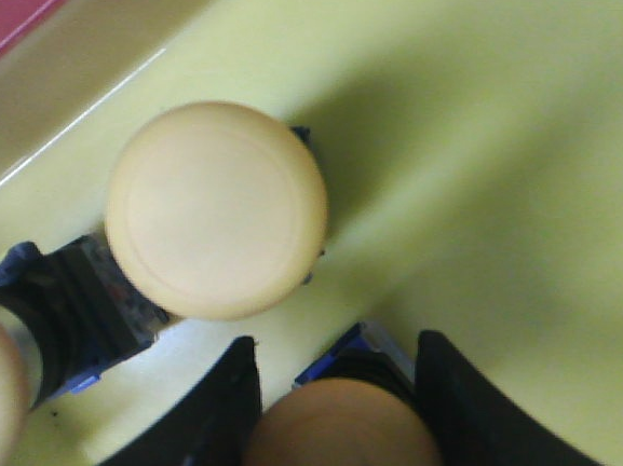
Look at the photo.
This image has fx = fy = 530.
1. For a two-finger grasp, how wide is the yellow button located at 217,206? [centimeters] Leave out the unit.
3.7
